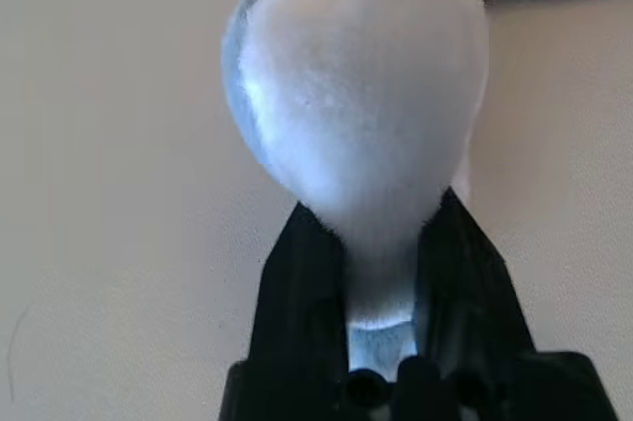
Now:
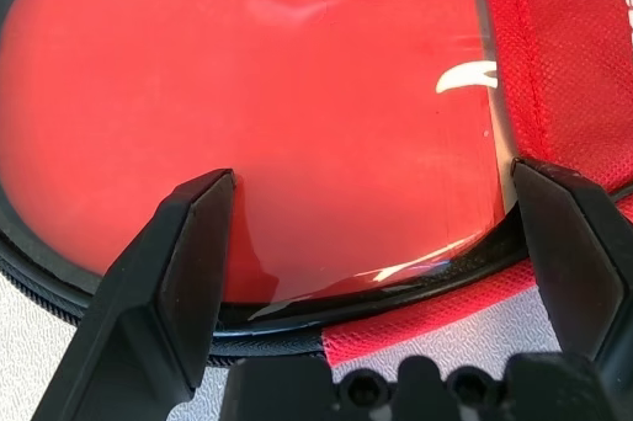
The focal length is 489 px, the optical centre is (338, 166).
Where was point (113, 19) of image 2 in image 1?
out of view
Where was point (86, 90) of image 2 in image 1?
out of view
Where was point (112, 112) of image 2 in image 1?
out of view
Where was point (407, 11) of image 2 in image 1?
out of view
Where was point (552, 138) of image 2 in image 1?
out of view
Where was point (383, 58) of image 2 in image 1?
out of view
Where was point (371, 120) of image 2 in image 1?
out of view
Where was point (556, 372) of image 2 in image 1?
on the gripper
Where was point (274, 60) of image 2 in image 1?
out of view
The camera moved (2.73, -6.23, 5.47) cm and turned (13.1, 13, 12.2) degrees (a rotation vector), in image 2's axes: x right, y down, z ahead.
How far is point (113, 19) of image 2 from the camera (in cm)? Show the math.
Same point in image 1: out of view, so can't triangulate
Estimated depth ≈ 16.0 cm
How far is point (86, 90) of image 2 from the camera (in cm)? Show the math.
Same point in image 1: out of view, so can't triangulate
Estimated depth ≈ 15.1 cm
